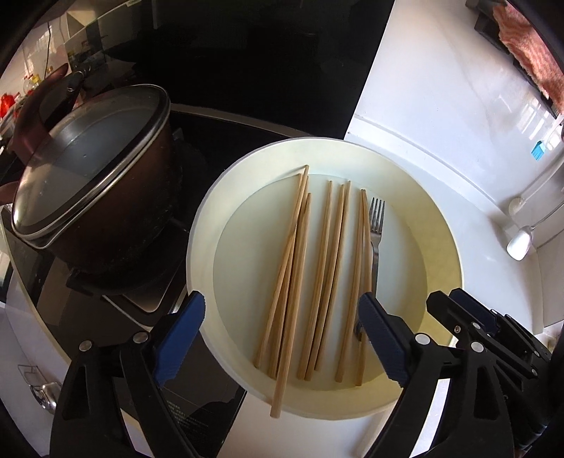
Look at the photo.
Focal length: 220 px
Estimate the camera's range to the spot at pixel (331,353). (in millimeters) The camera is 186 mm from the spot at pixel (331,353).
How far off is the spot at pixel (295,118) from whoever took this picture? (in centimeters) Depth: 32.3 cm.
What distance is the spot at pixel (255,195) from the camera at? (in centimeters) About 25.3 cm.
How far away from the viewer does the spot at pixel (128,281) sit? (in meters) It's 0.167 m away.
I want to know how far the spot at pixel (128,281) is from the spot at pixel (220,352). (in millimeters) They're about 118 mm apart.
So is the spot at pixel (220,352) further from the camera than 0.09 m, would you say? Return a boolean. True
